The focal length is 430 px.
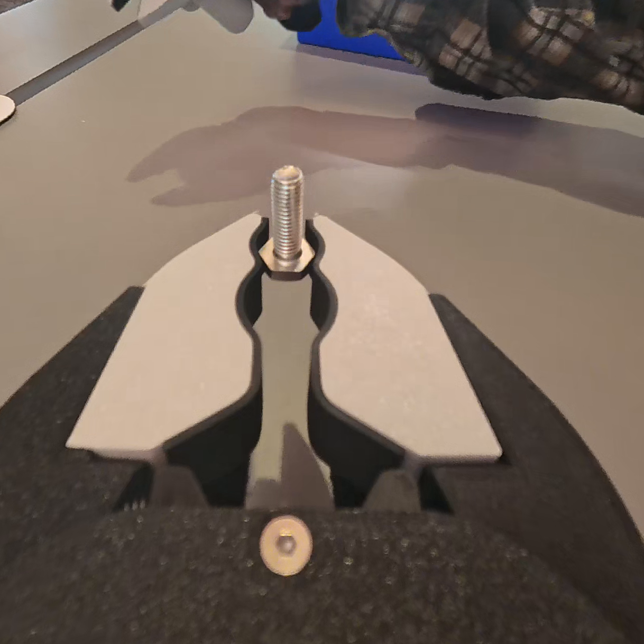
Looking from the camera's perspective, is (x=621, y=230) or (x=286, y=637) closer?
(x=286, y=637)

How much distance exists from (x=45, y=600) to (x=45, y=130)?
0.382 meters

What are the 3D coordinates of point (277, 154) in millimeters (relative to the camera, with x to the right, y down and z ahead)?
(-37, -138, 324)

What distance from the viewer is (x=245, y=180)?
0.993 feet

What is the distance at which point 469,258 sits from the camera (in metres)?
0.278

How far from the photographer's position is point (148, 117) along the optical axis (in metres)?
0.338

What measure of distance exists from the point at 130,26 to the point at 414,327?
558 millimetres

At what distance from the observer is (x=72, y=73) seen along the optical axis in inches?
14.66

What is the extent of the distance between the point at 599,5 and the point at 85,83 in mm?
423

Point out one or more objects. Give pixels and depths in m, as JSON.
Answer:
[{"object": "plaid sleeve", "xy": [552, 3], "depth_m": 0.262}]

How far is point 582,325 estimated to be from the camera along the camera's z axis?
0.257 m

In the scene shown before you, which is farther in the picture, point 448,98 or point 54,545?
point 448,98

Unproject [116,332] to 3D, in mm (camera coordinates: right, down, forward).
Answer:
(-40, 1, 81)

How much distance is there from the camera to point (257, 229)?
11.2cm

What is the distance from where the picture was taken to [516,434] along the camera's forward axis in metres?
0.073

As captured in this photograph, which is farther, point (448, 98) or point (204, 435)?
point (448, 98)

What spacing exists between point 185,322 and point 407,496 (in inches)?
1.96

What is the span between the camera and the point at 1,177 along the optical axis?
0.914 ft
